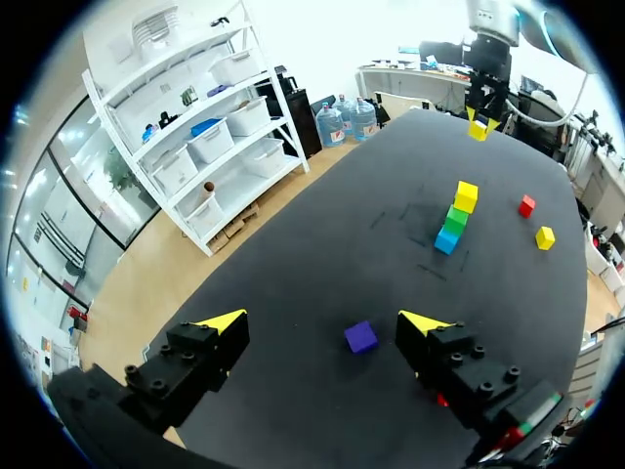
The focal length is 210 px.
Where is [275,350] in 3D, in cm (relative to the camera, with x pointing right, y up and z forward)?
(-6.3, -15.4, 24.9)

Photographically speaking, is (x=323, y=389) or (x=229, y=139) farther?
(x=229, y=139)

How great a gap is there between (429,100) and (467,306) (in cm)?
328.4

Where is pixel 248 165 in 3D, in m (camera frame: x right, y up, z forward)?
(-0.638, 0.638, 1.636)

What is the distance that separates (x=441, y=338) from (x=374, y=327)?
19.8 cm

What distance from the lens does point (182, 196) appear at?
1.111m

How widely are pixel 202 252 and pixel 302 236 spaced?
1513 millimetres

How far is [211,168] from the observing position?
3.879 feet

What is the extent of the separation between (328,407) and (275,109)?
6.221 feet

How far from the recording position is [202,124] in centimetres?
115.9

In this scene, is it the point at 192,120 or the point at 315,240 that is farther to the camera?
the point at 192,120

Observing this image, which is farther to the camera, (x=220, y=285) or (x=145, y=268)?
(x=145, y=268)

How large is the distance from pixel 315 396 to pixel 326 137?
2.171 metres

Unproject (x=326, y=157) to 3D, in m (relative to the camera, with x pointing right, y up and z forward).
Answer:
(0.049, 0.796, 1.914)

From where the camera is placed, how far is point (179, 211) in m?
1.250

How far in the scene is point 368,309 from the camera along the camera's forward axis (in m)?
0.259

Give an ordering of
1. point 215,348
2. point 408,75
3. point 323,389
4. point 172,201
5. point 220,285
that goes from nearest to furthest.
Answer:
point 215,348 < point 323,389 < point 220,285 < point 172,201 < point 408,75

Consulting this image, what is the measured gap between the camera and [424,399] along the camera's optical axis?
16.6 centimetres

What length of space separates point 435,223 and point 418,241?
52mm

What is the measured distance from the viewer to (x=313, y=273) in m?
0.313

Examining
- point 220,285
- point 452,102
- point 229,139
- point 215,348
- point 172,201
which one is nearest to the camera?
point 215,348

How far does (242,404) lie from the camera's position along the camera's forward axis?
20.3 centimetres

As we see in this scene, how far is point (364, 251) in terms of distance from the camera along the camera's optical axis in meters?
0.315
